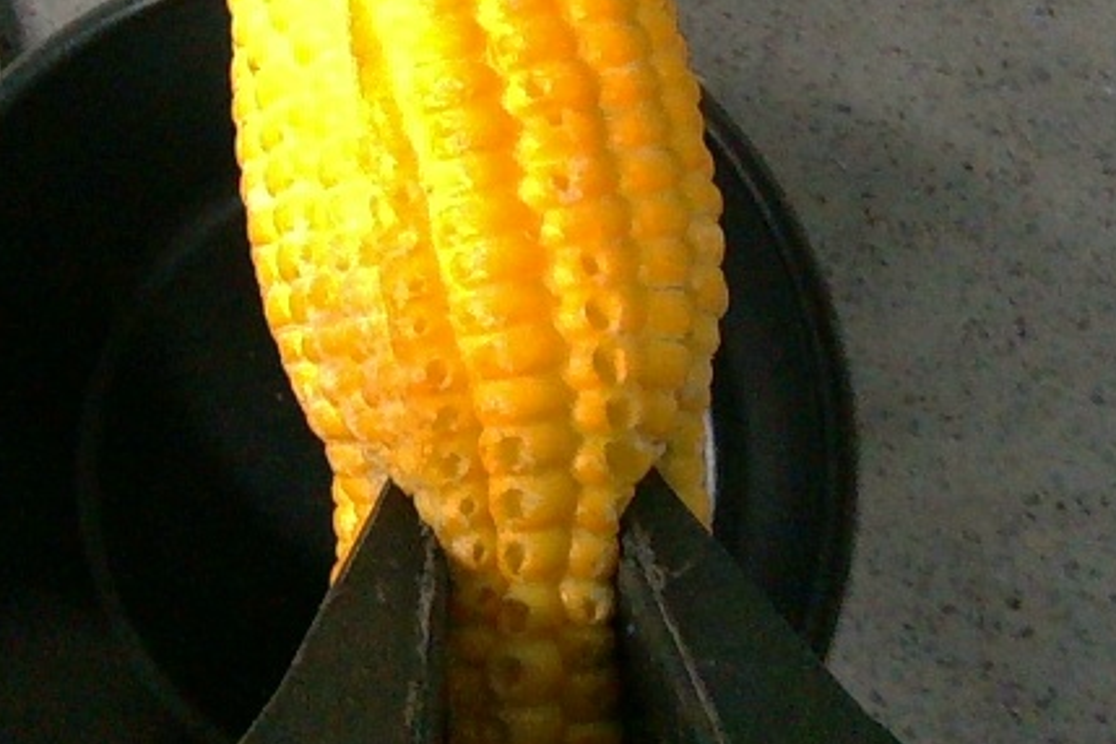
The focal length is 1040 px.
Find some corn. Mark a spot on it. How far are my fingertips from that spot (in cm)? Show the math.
Where the fingertips would meet: pixel (516, 468), depth: about 10.0 cm
Corn: pixel (482, 204), depth: about 8.5 cm
Ahead = object depth - fingertip depth = 8.5 - 10.0 = -1.5 cm
Right of the fingertips: about -0.4 cm
Down from the fingertips: about -2.5 cm
Distance = sqrt(ahead^2 + right^2 + down^2) = sqrt((-1.5)^2 + (-0.4)^2 + (-2.5)^2) = 2.9 cm
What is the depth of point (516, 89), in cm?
8.7
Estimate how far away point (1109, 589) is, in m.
0.213
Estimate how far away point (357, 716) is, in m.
0.065
